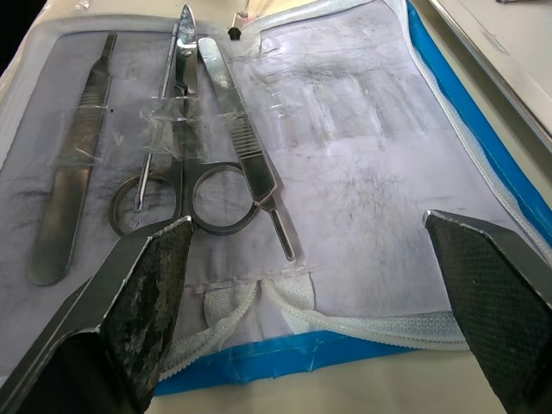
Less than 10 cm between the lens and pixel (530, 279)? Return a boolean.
True
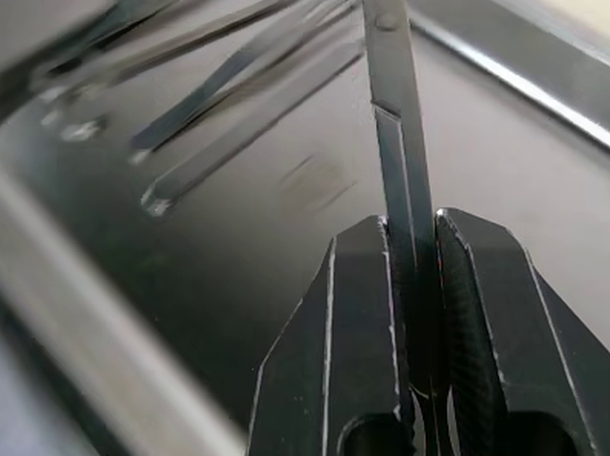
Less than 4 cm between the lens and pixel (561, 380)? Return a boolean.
False
